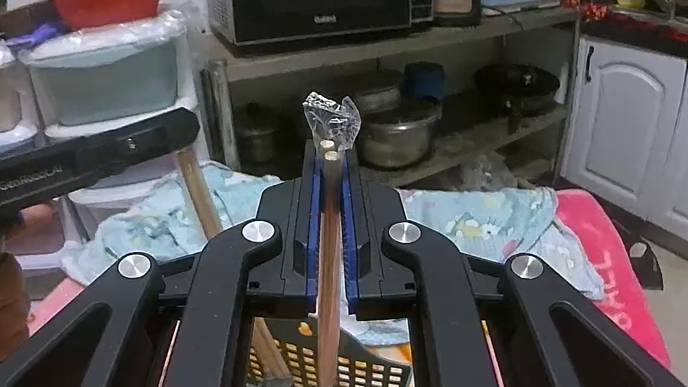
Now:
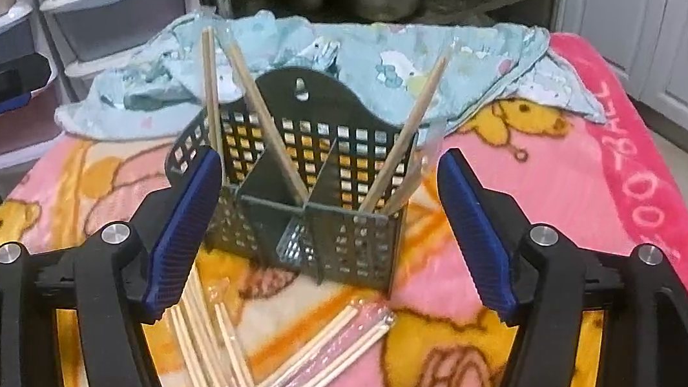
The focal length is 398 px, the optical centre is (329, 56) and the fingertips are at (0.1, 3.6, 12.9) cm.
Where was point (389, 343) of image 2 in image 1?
out of view
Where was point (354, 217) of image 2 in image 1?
out of view
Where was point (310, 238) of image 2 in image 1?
out of view
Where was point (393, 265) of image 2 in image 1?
out of view
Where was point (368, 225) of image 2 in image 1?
out of view
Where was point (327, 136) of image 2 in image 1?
[328, 361]
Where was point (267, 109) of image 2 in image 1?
[272, 334]
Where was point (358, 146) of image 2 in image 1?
[356, 371]
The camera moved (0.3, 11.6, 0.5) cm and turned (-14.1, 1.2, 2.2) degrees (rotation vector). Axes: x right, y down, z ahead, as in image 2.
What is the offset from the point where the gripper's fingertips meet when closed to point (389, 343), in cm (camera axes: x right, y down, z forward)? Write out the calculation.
Match in image 1: out of view, so can't triangulate
Estimated depth ≈ 23.4 cm
Right of the camera ≈ 4.4 cm
Down from the camera ≈ 21.1 cm
Offset = (right, down, depth) - fingertips = (4.4, 21.1, 23.4) - (0.1, 3.6, 12.9) = (4.3, 17.5, 10.5) cm
Would closing now pinch that exact spot? no
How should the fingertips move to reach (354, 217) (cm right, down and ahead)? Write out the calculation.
Match in image 1: out of view, so can't triangulate
Estimated depth ≈ 23.2 cm
Right of the camera ≈ 1.6 cm
Down from the camera ≈ 10.0 cm
Offset = (right, down, depth) - fingertips = (1.6, 10.0, 23.2) - (0.1, 3.6, 12.9) = (1.5, 6.4, 10.3) cm
Would closing now pinch that exact spot? no
